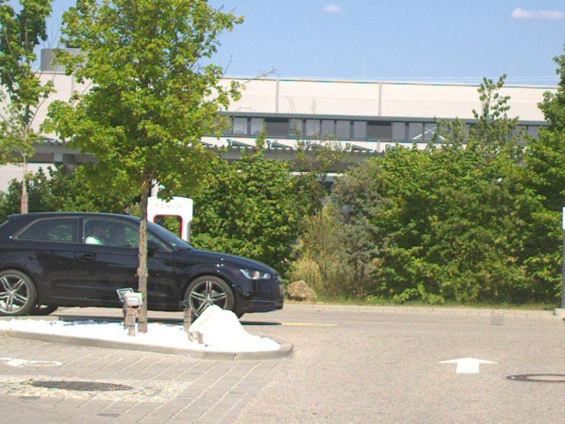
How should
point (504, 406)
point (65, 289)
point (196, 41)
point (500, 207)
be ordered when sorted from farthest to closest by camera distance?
point (500, 207) > point (65, 289) > point (196, 41) > point (504, 406)

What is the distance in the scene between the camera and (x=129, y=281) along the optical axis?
1009 inches

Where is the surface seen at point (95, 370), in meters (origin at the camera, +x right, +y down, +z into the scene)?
(-1.73, 1.46, 18.34)

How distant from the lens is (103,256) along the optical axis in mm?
25770

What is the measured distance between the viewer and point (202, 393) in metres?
16.5

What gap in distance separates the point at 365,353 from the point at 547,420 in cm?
534

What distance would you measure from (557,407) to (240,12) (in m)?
7.24

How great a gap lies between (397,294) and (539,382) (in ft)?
59.8

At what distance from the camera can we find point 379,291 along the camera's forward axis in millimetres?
35718

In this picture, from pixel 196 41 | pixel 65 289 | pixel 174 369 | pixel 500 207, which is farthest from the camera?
pixel 500 207

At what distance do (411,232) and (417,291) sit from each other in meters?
1.23

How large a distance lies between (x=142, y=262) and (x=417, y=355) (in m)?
6.57

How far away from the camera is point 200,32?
69.9 feet

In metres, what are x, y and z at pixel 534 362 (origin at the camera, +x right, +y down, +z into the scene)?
(2.46, 1.46, 19.22)

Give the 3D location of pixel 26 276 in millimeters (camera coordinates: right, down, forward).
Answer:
(-3353, 836, 25933)

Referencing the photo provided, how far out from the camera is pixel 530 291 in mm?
35488

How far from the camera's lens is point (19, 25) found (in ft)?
111

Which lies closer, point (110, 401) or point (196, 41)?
point (110, 401)

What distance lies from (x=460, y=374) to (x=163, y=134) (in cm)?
525

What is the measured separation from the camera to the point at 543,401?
1608 cm

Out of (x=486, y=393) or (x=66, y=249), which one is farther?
(x=66, y=249)

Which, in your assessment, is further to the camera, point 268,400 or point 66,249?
point 66,249

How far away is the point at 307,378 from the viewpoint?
58.5ft
